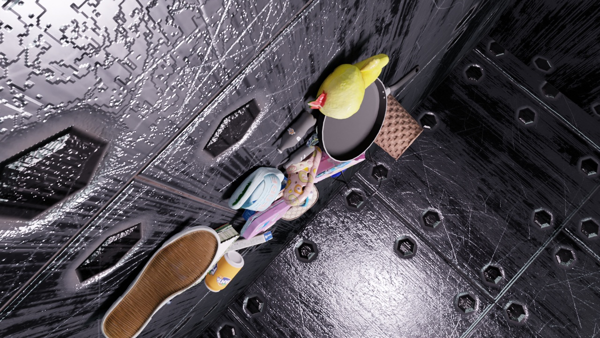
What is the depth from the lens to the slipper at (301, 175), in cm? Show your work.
Edges: (315, 147), (301, 205)
True size across the line of sight ≈ 16.8 cm
Size in pixels = √((315 − 301)² + (205 − 147)²) = 60 px
Focal length ≈ 430 px
Depth = focal length × true size / size in pixels = 430 × 16.8 / 60 = 120.4 cm
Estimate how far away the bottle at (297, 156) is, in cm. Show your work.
Edges: (283, 167), (313, 146)
True size across the line of sight ≈ 9.8 cm
Size in pixels = √((313 − 283)² + (167 − 146)²) = 37 px
Depth = focal length × true size / size in pixels = 430 × 9.8 / 37 = 113.9 cm
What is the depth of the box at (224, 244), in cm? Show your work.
Edges: (236, 231), (190, 286)
True size across the line of sight ≈ 19.0 cm
Size in pixels = √((236 − 190)² + (286 − 231)²) = 72 px
Depth = focal length × true size / size in pixels = 430 × 19.0 / 72 = 113.5 cm
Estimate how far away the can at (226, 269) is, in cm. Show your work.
Edges: (239, 253), (209, 289)
True size across the line of sight ≈ 15.9 cm
Size in pixels = √((239 − 209)² + (289 − 253)²) = 47 px
Depth = focal length × true size / size in pixels = 430 × 15.9 / 47 = 145.5 cm
